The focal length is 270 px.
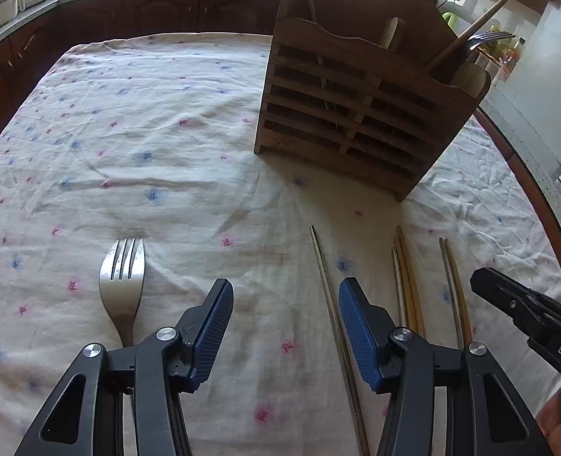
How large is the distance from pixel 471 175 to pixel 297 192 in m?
0.262

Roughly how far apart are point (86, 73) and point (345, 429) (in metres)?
0.456

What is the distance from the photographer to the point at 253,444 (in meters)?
0.105

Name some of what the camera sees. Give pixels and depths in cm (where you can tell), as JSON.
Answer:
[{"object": "fork", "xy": [122, 282], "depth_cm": 12.5}, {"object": "thin metal chopstick", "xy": [335, 321]}]

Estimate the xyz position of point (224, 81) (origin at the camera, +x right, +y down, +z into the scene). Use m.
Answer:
(-0.065, -0.168, 0.268)

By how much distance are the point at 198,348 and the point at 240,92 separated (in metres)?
0.260

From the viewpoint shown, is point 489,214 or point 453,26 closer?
point 489,214

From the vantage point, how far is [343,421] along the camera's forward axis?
0.119 m

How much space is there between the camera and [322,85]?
0.514 ft

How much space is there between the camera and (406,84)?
0.138m

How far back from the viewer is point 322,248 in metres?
0.179

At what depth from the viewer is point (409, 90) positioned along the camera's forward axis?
141 millimetres

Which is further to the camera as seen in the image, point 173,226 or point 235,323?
point 173,226

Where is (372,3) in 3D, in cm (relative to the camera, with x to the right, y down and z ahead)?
(7.0, -17.0, 13.9)

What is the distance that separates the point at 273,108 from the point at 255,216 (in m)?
0.080

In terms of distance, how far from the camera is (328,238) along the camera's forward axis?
184 mm

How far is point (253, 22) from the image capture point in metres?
0.871

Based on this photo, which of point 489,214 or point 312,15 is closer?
point 312,15
